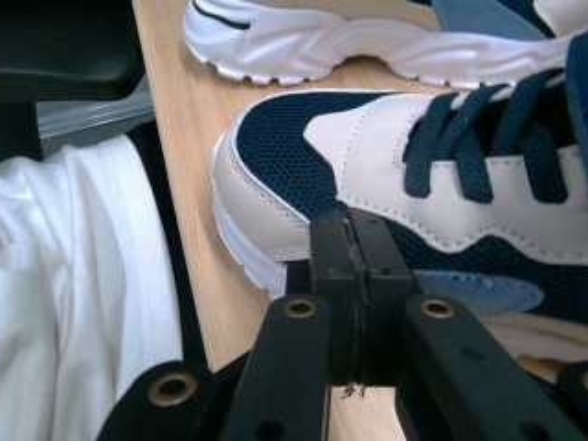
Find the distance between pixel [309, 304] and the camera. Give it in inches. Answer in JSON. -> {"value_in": 2.8}
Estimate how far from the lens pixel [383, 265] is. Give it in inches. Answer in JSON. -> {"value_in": 3.1}
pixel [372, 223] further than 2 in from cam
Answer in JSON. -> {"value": true}
